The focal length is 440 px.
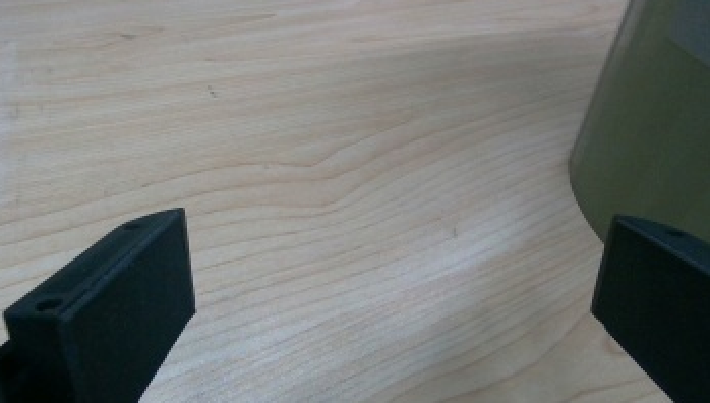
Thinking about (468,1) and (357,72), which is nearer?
(357,72)

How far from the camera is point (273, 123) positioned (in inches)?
8.38

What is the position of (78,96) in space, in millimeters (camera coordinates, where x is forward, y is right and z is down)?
(219, -137, -52)

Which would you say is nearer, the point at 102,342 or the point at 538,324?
the point at 102,342

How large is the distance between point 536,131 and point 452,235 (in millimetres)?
90

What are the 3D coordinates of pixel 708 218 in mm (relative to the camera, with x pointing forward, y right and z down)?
(121, 98, 5)

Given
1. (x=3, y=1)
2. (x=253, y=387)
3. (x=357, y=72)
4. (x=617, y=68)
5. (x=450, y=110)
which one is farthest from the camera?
(x=3, y=1)

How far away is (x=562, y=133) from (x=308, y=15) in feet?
0.616

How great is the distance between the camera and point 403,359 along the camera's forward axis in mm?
129

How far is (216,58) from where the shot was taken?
256mm

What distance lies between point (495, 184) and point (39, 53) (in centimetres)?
25.5

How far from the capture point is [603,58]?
0.944ft

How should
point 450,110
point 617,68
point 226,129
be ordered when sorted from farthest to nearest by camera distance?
point 450,110, point 226,129, point 617,68

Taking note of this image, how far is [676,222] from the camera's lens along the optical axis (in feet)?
0.427

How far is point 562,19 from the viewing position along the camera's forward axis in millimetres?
333

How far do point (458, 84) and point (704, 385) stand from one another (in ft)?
0.672

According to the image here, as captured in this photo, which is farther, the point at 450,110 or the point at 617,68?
the point at 450,110

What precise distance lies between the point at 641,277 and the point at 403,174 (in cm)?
11.6

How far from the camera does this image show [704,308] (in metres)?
0.069

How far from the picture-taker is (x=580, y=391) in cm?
12.5

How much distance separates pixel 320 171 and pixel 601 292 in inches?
4.73

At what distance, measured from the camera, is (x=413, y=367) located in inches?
5.02

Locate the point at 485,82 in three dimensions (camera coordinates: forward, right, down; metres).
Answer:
(0.254, 0.074, -0.068)
